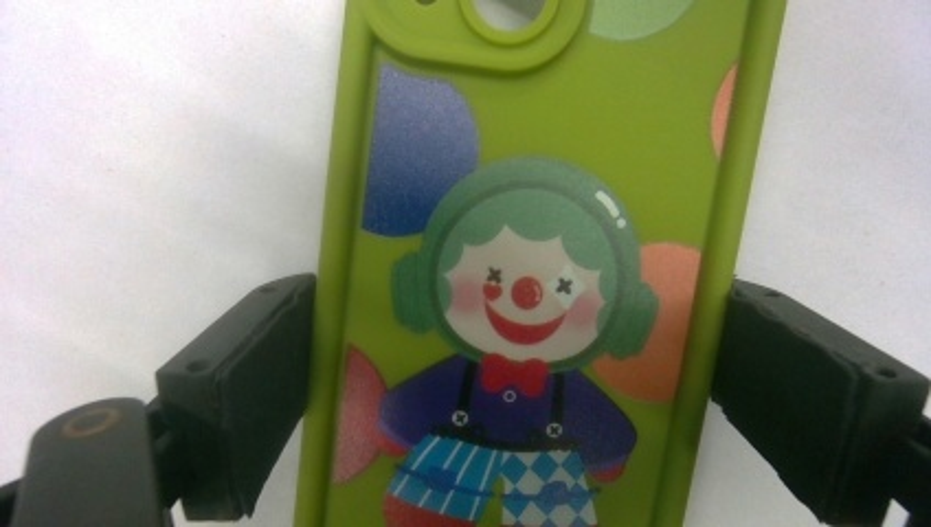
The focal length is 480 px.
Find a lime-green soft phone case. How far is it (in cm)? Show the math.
Position in the image: (539, 189)
Opposite edges: (324, 241), (730, 280)
Size in pixels = √((730 - 324)² + (280 - 241)²) = 408 px
True size ≈ 6.8 cm
Distance from the camera = focal length × true size / size in pixels = 480 × 6.8 / 408 = 8.0 cm
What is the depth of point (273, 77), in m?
0.096
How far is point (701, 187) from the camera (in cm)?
7.7
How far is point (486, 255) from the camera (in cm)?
7.8
